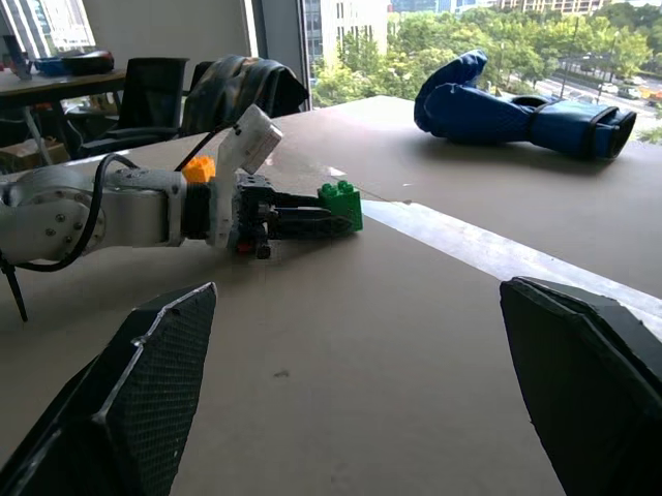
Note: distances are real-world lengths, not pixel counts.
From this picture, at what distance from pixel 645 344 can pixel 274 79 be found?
105.9 centimetres

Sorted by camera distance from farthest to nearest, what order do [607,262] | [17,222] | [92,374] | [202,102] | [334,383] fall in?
[202,102] > [607,262] > [17,222] > [334,383] > [92,374]

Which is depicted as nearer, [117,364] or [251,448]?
[117,364]

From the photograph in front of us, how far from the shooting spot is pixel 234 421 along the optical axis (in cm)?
21.2

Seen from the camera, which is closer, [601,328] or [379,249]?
[601,328]

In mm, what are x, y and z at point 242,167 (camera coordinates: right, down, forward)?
(-61, -60, 310)

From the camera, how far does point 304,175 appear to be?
522mm

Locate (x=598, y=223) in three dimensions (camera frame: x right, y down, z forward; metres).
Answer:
(0.240, -0.022, 0.361)

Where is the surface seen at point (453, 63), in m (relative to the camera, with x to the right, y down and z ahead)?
(0.181, -0.259, 0.578)

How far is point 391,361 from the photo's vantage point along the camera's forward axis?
0.24 m

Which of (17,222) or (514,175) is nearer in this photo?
(17,222)

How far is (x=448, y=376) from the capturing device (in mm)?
226

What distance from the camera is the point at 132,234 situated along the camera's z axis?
30.7 cm

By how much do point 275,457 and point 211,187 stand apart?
0.20 metres

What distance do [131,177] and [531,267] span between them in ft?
1.00

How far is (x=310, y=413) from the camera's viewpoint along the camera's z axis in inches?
8.36

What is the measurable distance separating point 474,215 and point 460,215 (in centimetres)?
1.2

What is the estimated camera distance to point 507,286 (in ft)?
0.31

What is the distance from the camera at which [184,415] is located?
0.08 metres

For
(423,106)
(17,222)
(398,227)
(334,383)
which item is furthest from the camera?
(423,106)

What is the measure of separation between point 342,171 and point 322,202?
6.43 inches

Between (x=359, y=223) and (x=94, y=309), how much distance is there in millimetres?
224

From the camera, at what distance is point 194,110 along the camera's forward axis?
1098 mm
